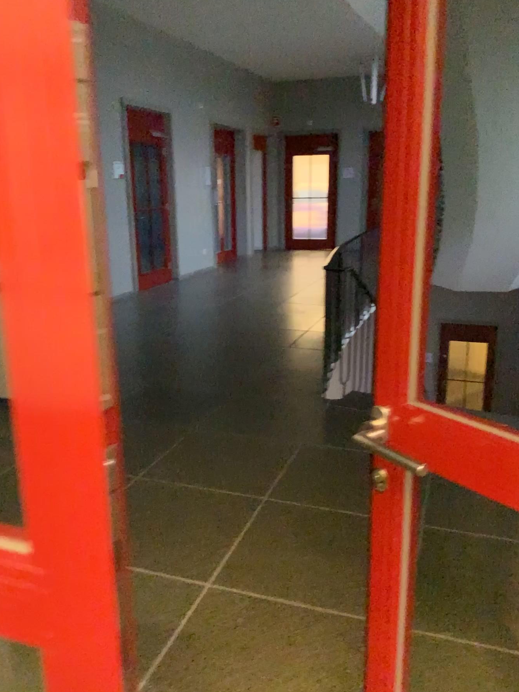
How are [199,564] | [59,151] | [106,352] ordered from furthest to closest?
[199,564] > [106,352] > [59,151]

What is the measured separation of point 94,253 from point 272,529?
2307 mm

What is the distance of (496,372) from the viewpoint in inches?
77.8

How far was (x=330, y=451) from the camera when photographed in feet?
11.4

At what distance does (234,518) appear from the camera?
276cm

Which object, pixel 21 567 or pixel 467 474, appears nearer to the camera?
pixel 21 567

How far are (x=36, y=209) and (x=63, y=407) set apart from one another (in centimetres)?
16

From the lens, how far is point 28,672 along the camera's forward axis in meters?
1.83

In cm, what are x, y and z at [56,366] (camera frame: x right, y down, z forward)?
(-17, 2, 51)

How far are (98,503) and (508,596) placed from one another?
2111mm

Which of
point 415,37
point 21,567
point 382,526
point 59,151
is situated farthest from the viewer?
point 382,526

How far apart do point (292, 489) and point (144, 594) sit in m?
1.02

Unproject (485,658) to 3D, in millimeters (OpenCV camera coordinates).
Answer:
(704, 974, 1951)

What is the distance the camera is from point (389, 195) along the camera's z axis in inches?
38.2

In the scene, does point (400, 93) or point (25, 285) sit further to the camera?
point (400, 93)

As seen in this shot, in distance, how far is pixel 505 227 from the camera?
71.6 inches

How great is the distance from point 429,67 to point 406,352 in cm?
44

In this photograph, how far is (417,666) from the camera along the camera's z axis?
192 centimetres

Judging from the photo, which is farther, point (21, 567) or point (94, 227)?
point (21, 567)

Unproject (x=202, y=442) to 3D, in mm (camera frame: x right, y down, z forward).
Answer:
(-326, 554, 3554)

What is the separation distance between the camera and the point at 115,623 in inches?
23.9

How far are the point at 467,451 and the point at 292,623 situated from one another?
1442 millimetres

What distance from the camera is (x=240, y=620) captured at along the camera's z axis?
2116 millimetres
